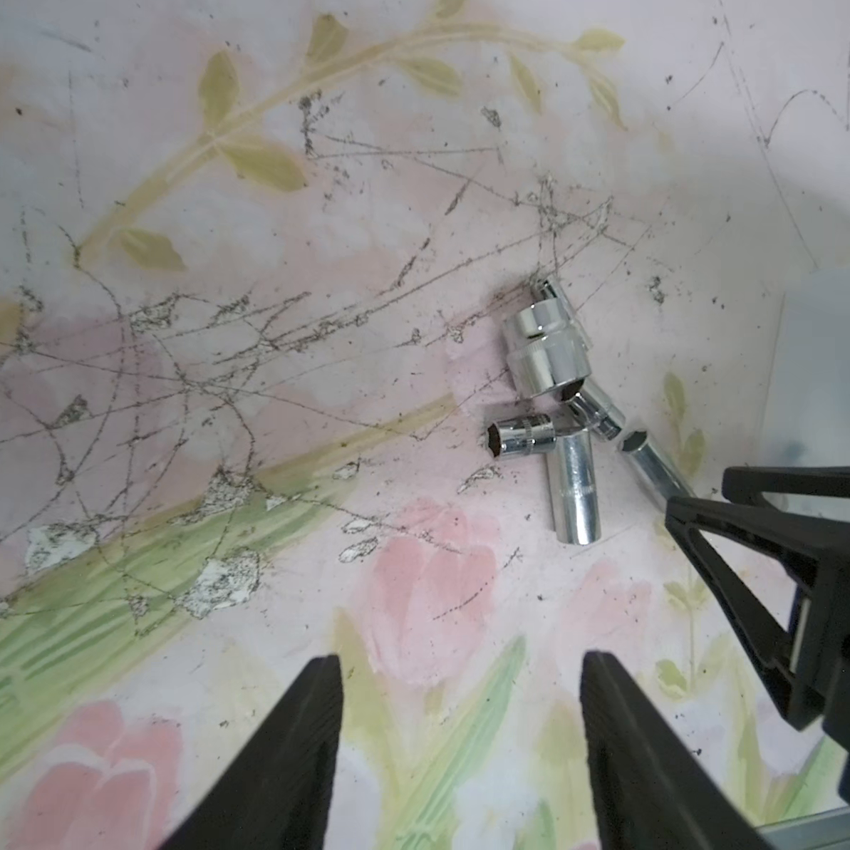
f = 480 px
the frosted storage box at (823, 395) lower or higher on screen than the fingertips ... higher
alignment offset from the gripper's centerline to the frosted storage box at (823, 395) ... right by 215 mm; down by 32 mm
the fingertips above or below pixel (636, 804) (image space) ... above
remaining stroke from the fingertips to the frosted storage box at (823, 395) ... 194 mm
